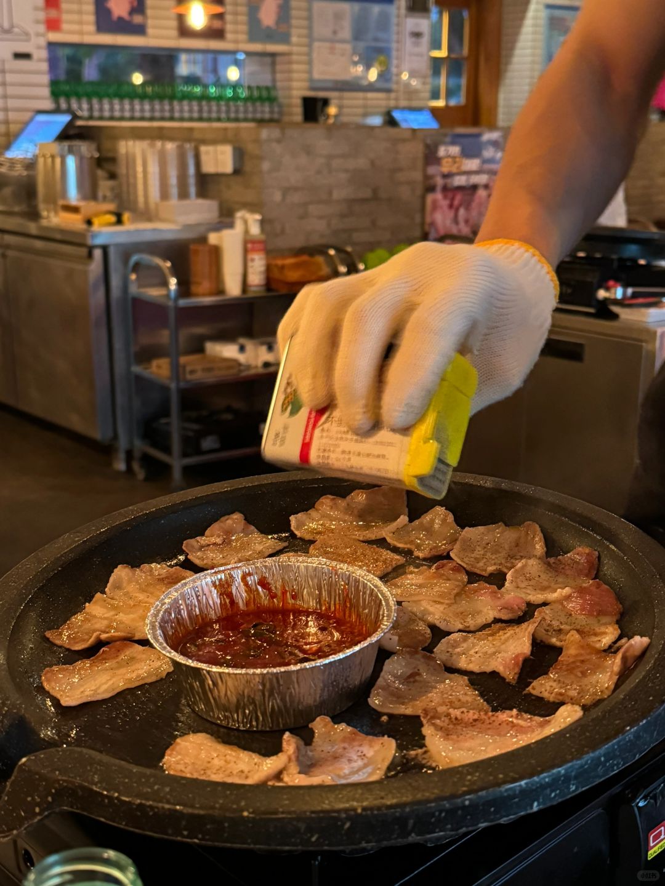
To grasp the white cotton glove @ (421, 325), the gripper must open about 8.3 centimetres.
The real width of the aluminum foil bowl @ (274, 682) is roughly 11.4 centimetres.
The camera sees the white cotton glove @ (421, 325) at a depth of 67.1 centimetres.
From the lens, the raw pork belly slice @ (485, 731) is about 63.8 centimetres away.
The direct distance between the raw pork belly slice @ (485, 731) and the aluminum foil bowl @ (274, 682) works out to 9.6 centimetres.
